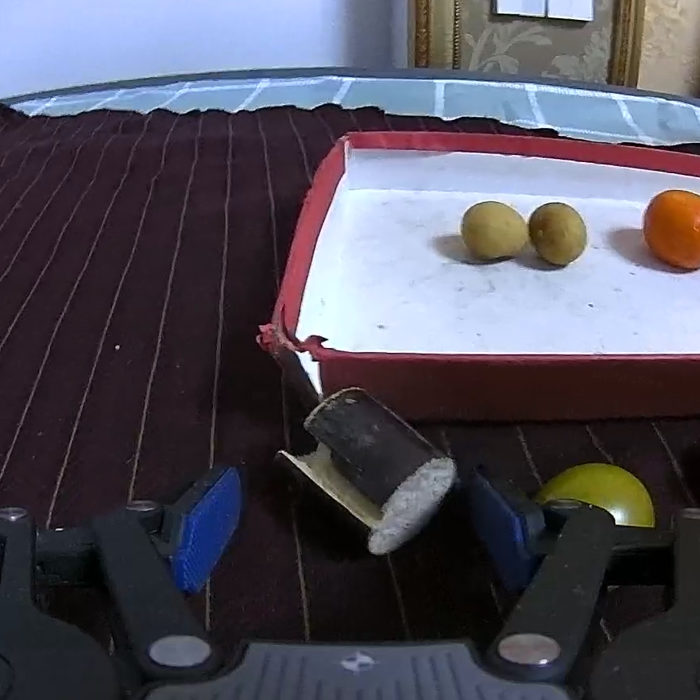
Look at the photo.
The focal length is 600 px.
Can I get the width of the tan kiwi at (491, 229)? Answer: ~30 millimetres
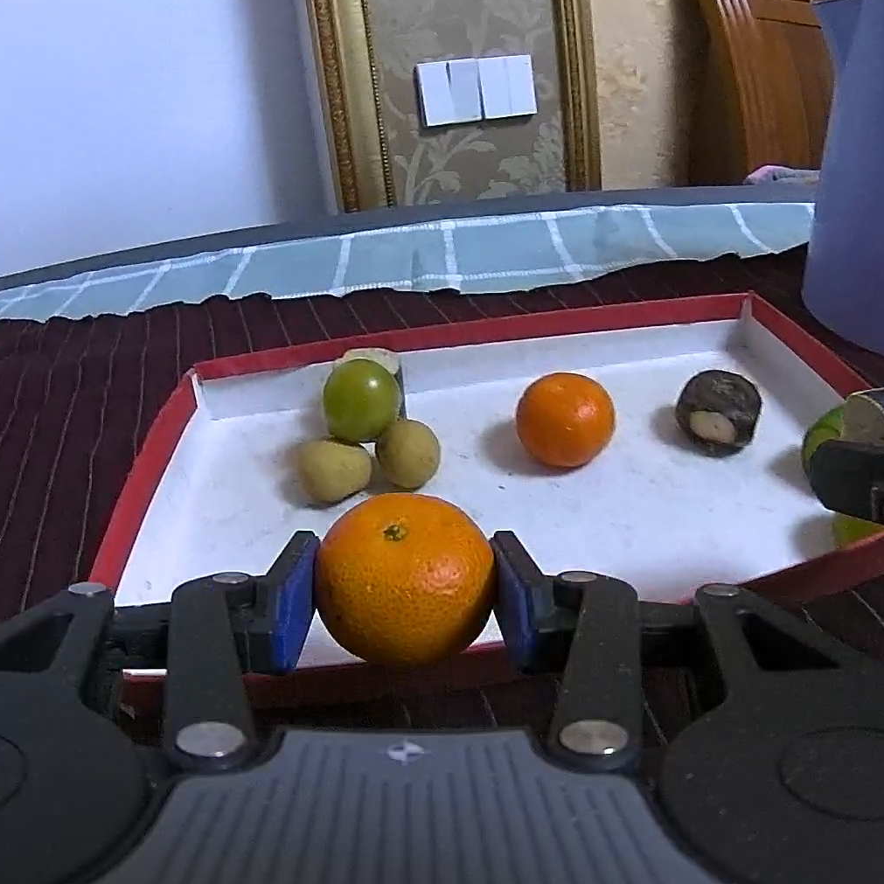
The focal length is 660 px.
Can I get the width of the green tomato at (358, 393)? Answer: ~32 millimetres
